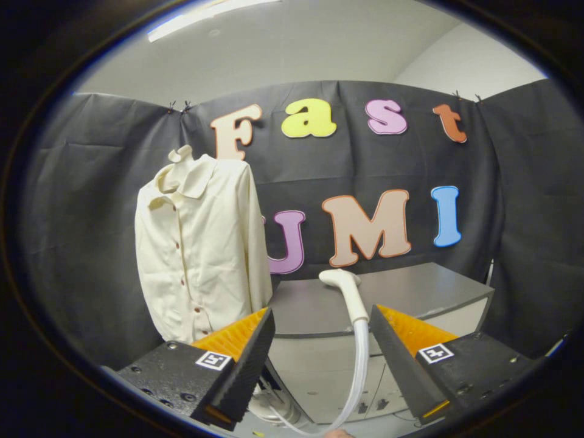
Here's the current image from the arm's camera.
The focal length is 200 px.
**What's the depth of the cream shirt in this frame? A rough figure will do. Reply in plain English. Don't guess: give 'not visible' if it isn't shown.**
In this image, the depth of the cream shirt is roughly 16 inches.

**Find the grey bench. Give the pixel, then the depth in inches. Don't guess: give 'not visible' if it isn't shown.**
416,292, 13 inches

